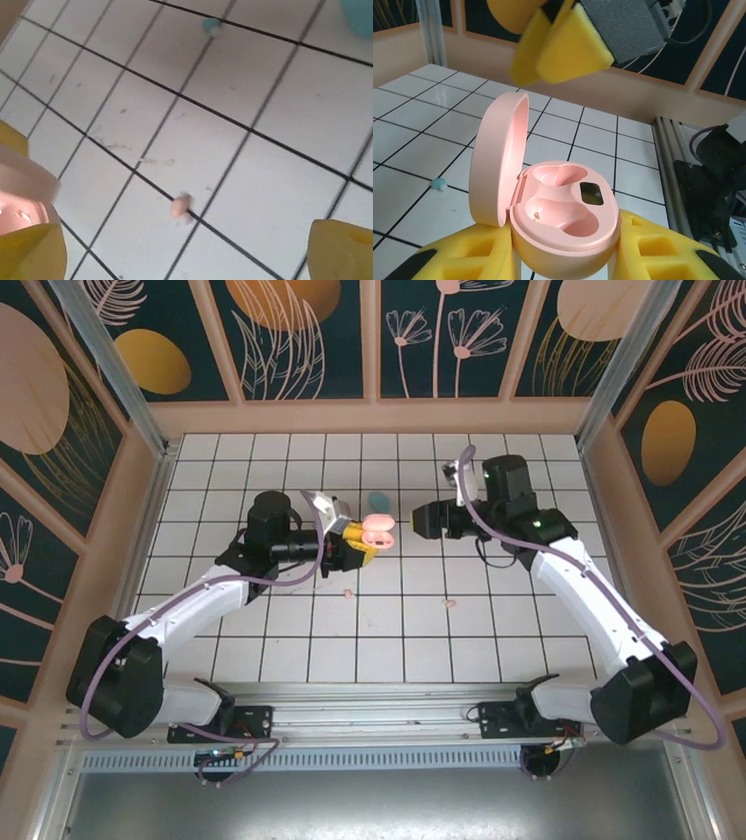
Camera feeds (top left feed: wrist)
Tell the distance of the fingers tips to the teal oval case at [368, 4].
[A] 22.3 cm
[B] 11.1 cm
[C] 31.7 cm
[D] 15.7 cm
[C] 31.7 cm
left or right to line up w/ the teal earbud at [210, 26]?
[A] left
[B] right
[B] right
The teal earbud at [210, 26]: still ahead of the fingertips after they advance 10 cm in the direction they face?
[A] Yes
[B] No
[A] Yes
